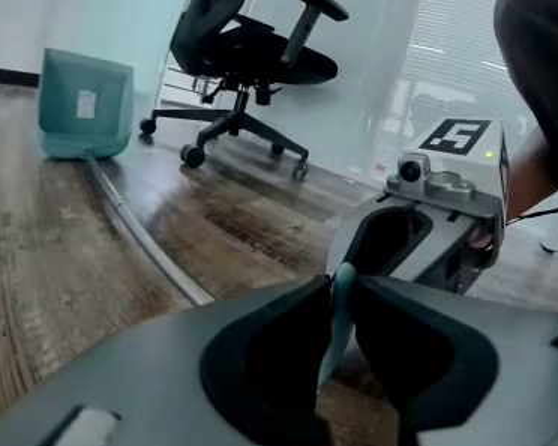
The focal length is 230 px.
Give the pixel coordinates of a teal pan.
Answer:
(87,104)

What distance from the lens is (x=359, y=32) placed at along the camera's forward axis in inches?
32.56

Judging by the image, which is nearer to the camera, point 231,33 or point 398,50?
point 231,33

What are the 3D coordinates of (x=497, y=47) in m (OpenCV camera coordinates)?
(0.941, -0.742, 0.493)

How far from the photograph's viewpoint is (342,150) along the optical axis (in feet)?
3.49

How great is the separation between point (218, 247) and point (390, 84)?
40.37 inches

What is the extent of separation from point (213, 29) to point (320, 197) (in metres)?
0.59

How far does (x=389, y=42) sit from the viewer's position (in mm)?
768

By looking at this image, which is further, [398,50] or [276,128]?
[276,128]

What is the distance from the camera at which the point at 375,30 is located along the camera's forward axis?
0.78 meters

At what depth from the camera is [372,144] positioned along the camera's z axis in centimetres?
97.0

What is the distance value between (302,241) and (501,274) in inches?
18.72

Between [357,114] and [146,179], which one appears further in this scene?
[357,114]

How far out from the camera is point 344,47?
0.90 metres

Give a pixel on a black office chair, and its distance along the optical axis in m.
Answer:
(237,47), 0.574 m

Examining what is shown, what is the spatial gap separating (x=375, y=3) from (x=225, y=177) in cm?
114.5

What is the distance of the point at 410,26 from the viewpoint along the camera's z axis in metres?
0.68

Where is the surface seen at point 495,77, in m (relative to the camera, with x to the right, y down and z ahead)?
(0.927, -0.598, 0.551)

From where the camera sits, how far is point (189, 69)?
0.67 m
